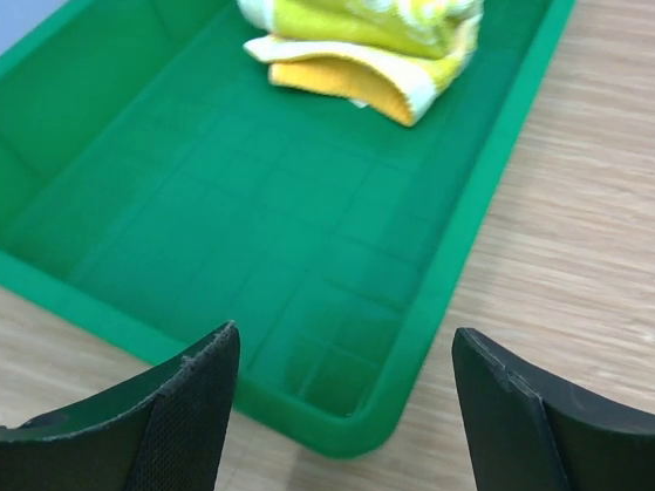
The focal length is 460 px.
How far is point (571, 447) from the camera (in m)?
0.073
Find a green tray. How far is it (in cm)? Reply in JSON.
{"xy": [171, 196], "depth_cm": 25.5}
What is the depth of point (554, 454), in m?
0.079
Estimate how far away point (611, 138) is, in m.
0.271
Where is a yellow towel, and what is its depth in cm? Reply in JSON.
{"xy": [390, 55], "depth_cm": 25.9}
